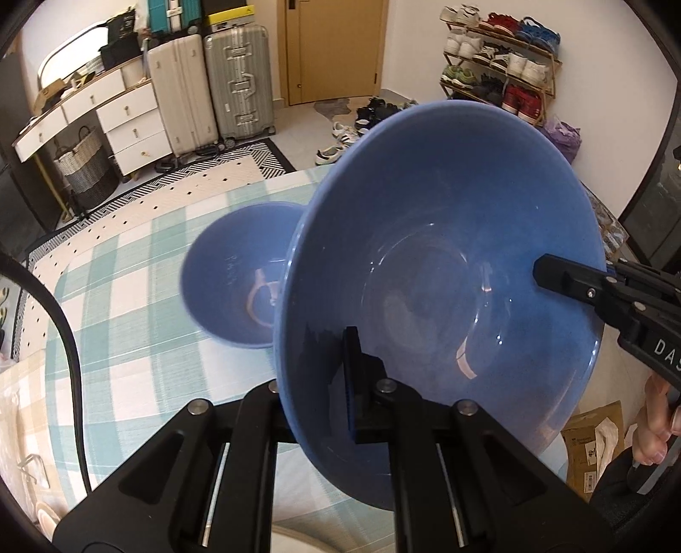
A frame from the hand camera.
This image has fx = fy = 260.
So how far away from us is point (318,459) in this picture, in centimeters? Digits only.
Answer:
6.9
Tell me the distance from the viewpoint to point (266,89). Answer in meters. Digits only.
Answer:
1.605
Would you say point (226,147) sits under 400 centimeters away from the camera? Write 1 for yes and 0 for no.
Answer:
1
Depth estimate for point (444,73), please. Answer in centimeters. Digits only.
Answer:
151.8
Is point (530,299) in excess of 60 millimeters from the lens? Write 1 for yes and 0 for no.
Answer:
1
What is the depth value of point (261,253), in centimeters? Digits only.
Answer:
40.0
